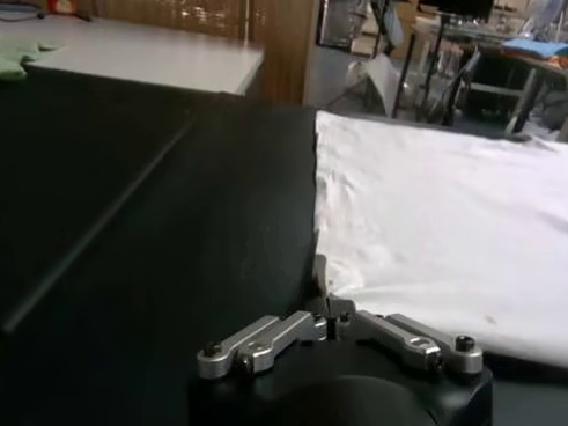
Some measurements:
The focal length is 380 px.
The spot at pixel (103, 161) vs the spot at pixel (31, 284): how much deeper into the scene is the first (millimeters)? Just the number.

154

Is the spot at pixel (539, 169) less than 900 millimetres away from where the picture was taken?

Yes

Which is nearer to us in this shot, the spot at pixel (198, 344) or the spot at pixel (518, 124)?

spot at pixel (198, 344)

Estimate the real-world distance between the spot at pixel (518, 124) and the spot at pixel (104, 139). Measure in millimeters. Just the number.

2521

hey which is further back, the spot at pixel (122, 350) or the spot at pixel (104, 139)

spot at pixel (104, 139)

